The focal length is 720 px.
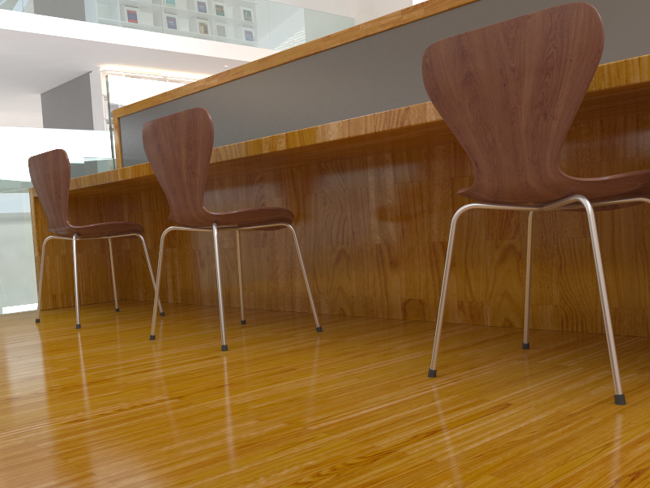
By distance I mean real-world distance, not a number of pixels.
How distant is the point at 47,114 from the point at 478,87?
11.5 meters

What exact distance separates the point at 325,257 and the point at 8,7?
23.7 feet

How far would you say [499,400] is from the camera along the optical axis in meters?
1.28

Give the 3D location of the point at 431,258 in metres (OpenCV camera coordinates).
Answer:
(0.34, 0.05, 2.29)

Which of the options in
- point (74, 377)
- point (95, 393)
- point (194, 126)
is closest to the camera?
point (95, 393)

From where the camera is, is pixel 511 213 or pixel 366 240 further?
pixel 366 240

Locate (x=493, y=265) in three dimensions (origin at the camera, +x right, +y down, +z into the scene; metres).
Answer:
(0.50, 0.06, 2.12)

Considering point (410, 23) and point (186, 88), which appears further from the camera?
point (186, 88)

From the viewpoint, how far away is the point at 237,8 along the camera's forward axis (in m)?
10.5

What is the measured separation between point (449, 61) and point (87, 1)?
8567mm

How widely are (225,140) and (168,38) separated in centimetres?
698

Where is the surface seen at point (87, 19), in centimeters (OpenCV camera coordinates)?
(-292, -276, 892)

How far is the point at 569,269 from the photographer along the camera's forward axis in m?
1.94

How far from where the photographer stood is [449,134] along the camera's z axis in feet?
6.41

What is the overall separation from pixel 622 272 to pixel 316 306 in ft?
3.94

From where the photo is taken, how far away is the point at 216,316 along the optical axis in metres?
2.83

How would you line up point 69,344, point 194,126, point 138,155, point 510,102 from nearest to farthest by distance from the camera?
point 510,102 → point 194,126 → point 69,344 → point 138,155

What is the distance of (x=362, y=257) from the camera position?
8.27ft

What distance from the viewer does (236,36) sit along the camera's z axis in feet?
34.2

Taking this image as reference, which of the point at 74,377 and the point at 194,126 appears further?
the point at 194,126

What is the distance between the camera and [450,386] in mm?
1412

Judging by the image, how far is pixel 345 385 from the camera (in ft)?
4.85

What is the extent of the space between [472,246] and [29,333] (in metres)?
1.65
